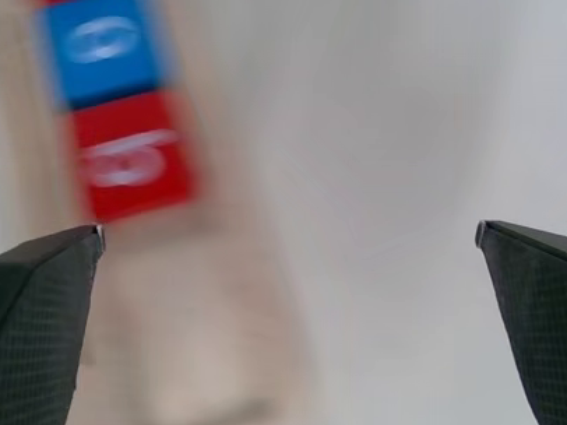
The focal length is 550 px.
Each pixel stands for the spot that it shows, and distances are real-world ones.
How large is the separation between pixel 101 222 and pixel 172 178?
0.021m

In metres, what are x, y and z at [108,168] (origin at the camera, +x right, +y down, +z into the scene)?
(-0.044, -0.011, 0.138)

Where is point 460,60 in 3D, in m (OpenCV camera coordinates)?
(0.057, -0.049, 0.179)

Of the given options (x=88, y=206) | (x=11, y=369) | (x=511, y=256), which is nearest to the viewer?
(x=11, y=369)

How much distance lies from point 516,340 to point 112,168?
0.325 ft

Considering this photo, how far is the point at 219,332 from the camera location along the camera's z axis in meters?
0.151

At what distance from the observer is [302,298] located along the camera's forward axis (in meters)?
0.154

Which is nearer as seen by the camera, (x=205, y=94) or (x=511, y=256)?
(x=511, y=256)

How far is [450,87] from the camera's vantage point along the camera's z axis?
0.176 meters

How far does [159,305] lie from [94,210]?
3.2 centimetres

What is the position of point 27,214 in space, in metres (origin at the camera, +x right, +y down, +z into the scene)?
(-0.071, 0.001, 0.149)

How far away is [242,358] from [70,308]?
7.0 cm

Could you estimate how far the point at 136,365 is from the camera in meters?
0.147

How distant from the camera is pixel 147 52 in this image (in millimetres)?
145

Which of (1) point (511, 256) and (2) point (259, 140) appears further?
(2) point (259, 140)

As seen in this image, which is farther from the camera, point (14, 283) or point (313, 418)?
point (313, 418)

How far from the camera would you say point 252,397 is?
0.482ft

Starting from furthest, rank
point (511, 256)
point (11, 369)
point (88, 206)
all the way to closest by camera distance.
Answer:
point (88, 206) > point (511, 256) > point (11, 369)

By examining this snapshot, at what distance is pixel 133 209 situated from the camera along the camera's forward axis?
14.1 cm

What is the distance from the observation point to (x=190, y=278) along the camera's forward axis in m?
0.153

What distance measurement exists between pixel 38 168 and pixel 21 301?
9.3cm

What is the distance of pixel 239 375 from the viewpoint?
0.486ft
